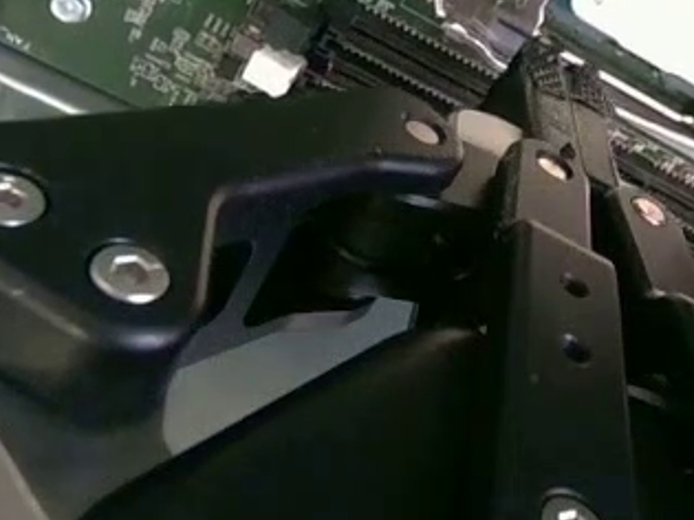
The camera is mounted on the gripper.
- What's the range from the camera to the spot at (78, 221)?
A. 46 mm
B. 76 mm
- B.
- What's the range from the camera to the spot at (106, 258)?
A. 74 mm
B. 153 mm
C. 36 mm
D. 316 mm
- A.
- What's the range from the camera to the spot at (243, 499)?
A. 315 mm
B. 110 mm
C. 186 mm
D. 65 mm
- D.
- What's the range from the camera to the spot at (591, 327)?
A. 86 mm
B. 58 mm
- A.
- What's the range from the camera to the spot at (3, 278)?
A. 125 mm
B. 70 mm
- B.
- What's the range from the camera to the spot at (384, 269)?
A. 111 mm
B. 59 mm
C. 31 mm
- A.
